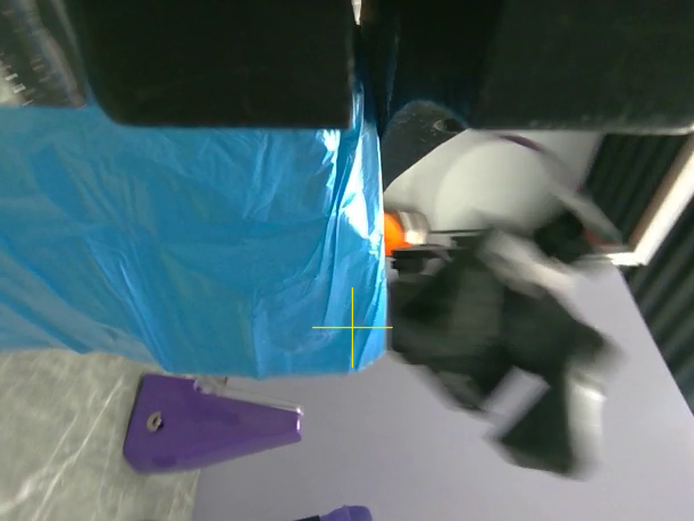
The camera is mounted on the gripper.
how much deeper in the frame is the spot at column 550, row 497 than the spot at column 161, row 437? That's about 21.3 centimetres.
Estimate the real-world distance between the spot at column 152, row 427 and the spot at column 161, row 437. About 1.6 centimetres apart.
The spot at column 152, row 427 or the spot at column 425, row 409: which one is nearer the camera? I'd say the spot at column 152, row 427.
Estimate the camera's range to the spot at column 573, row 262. The depth is 30.8 centimetres.
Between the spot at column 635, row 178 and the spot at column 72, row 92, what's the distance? Best guess: 247.7 centimetres.
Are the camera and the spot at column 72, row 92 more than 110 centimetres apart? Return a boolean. false
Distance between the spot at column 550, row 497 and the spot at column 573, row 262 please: Somewhere around 59.2 centimetres.
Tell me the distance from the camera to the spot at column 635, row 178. Close to 223.1 centimetres.
